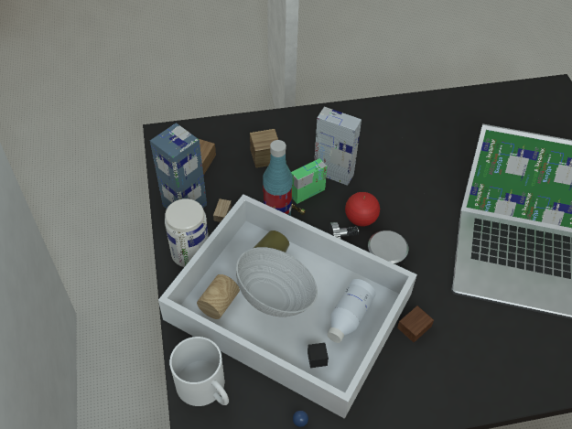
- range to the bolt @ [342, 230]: 1.46 m
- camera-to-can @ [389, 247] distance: 1.43 m
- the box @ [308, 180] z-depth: 1.50 m
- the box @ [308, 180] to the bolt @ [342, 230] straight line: 0.14 m
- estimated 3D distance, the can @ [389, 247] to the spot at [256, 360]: 0.37 m
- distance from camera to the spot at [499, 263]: 1.44 m
